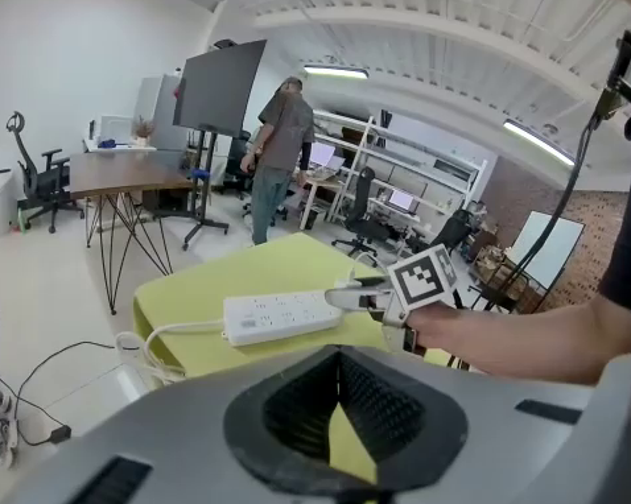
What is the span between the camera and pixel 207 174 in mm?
1647

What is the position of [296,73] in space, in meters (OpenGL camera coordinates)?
(-0.477, 3.718, -3.340)

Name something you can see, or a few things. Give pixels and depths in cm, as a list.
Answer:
- strip [283, 310]: 36.5 cm

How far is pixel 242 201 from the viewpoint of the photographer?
3.16 m

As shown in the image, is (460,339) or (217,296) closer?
(460,339)

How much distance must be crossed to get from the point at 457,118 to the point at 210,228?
4.13 metres

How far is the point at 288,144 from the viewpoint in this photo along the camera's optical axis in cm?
153.5

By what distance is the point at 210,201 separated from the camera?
2728 mm

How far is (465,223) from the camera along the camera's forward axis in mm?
1912

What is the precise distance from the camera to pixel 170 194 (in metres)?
2.00

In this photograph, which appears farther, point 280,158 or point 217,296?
point 280,158

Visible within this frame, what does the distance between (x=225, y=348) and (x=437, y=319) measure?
32.6 cm

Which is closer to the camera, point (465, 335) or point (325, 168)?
point (465, 335)

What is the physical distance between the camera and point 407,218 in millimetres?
3032

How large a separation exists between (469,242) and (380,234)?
4.63 meters

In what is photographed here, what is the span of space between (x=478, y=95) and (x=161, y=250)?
4449mm

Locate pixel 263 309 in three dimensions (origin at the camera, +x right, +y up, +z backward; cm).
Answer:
(-9.6, -10.4, -35.3)

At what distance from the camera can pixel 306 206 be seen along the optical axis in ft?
8.75
